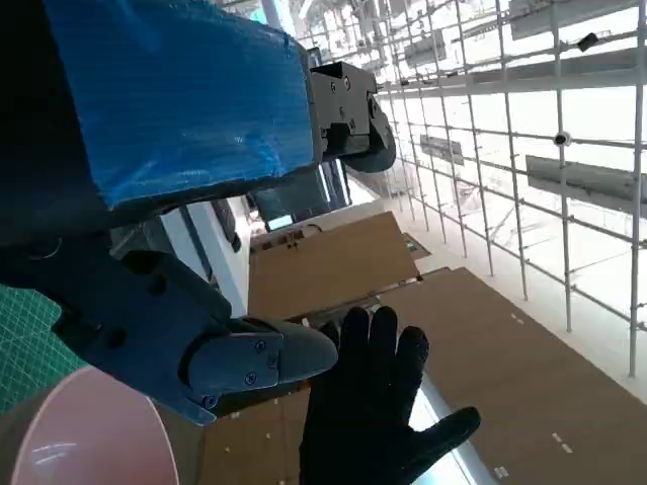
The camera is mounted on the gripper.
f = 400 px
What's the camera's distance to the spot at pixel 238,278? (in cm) 119 centimeters
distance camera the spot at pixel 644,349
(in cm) 244 centimeters
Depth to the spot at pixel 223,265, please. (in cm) 109 centimeters
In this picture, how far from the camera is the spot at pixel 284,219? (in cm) 133 centimeters
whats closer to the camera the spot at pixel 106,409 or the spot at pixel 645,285 the spot at pixel 106,409
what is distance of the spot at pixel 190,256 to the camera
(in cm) 105 centimeters
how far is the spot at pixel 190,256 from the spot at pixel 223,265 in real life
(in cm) 9 centimeters
